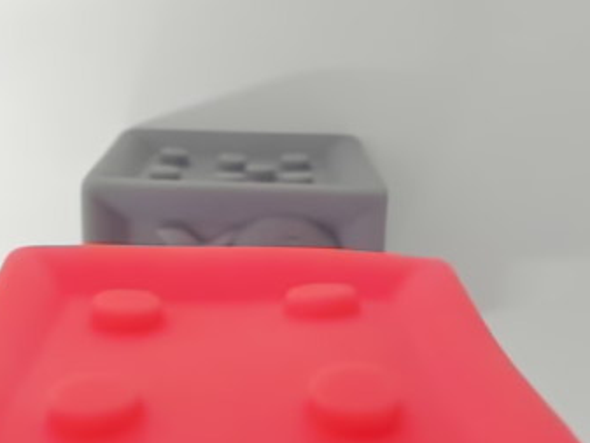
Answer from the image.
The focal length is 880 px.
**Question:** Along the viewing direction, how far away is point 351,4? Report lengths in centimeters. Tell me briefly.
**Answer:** Point 351,4 appears at a camera distance of 19.8 cm.

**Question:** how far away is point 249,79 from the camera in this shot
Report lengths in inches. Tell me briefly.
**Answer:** The z-distance from the camera to point 249,79 is 7.9 in.

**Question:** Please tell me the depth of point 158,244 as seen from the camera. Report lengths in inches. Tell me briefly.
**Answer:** In camera coordinates, point 158,244 has a depth of 6.2 in.

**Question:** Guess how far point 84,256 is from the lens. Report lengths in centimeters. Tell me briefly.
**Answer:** From the lens, point 84,256 is about 9.8 cm away.

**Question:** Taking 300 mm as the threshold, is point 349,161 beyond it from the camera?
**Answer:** No

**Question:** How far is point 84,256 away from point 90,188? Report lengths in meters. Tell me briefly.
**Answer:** The distance of point 84,256 from point 90,188 is about 0.056 m.

